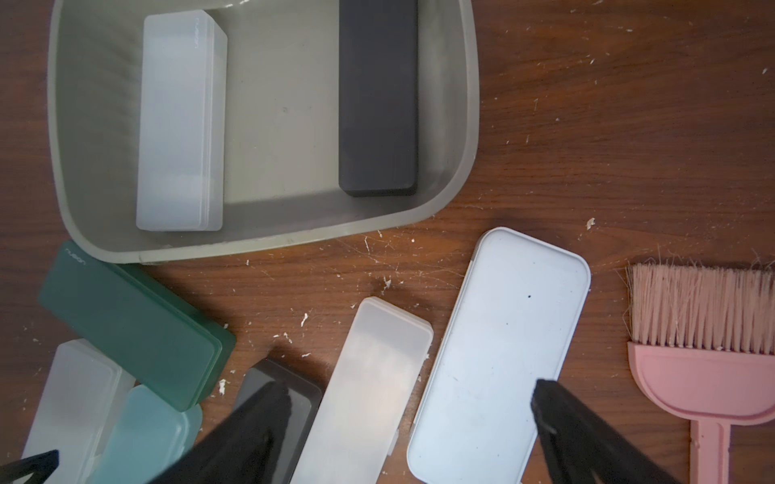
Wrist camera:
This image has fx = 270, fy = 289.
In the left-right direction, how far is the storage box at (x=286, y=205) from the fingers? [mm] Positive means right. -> -110
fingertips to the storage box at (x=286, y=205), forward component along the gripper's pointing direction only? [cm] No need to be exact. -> 19
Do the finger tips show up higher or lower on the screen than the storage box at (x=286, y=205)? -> lower
